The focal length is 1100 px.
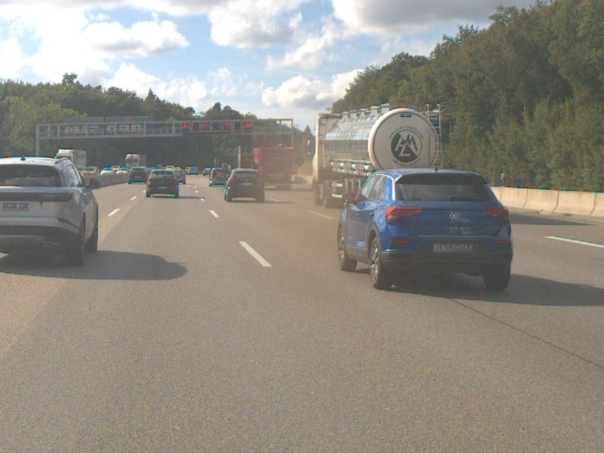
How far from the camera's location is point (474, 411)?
7.32m

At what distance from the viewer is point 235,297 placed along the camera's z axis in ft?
44.0

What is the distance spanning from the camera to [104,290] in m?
13.9

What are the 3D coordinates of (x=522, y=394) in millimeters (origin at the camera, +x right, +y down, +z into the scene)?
(1527, 1112, 7988)

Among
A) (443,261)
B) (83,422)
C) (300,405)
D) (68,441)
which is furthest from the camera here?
(443,261)

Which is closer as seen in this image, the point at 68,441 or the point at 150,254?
the point at 68,441

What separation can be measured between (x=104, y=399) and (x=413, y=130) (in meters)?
28.5

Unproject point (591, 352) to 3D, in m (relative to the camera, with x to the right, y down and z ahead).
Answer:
(2.44, 1.02, 9.77)

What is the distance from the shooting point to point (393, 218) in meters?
13.5

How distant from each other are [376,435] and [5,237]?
9315 millimetres

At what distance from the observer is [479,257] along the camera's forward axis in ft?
43.0

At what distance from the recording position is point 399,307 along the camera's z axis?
12.8 m

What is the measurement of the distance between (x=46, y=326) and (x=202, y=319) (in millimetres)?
1649

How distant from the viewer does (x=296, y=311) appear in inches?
483

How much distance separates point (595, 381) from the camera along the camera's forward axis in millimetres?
8438

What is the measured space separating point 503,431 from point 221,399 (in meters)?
1.88

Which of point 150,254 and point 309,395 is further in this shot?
point 150,254

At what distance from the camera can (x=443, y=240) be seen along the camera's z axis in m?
13.2

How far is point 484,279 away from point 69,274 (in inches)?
233

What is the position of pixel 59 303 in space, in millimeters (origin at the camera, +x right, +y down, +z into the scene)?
(-2768, 840, 12432)

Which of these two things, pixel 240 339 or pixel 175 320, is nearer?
pixel 240 339

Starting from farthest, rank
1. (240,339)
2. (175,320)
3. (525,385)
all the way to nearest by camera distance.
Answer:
(175,320) → (240,339) → (525,385)

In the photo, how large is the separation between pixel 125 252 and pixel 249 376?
11863mm
